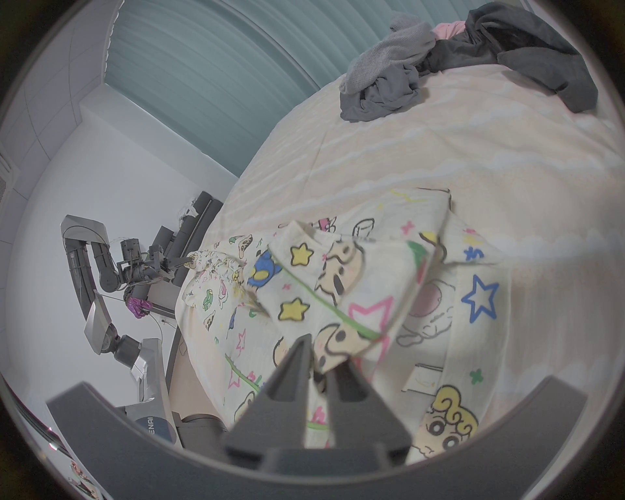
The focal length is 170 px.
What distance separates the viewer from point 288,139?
0.534 m

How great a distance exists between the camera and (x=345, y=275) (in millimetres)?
88

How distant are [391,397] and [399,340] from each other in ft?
0.115

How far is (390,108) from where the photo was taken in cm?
19.6

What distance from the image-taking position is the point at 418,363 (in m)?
0.074

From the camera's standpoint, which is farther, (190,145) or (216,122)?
(190,145)

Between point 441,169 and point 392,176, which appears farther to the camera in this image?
point 392,176

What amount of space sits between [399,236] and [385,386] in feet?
0.289

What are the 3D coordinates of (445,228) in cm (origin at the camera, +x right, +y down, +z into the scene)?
(7.9, -1.3, 8.4)

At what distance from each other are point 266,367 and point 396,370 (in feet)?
0.284

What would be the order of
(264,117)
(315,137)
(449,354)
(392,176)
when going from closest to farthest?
(449,354), (392,176), (315,137), (264,117)

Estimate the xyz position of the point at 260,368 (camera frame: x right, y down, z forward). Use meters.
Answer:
(-0.037, 0.086, 0.104)

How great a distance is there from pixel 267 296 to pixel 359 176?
15.7 cm

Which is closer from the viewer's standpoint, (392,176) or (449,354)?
(449,354)

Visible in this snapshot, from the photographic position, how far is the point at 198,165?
1.747 m

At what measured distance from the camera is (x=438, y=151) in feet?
0.402

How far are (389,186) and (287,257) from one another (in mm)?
116

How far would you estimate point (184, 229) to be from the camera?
1656 millimetres

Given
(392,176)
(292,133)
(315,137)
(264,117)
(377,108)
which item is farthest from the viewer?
(264,117)

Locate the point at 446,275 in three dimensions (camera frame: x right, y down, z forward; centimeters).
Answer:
(8.3, 1.5, 8.6)

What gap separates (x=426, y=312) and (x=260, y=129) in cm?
194.0

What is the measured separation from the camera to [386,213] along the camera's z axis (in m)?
0.102

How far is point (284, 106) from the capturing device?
1178mm
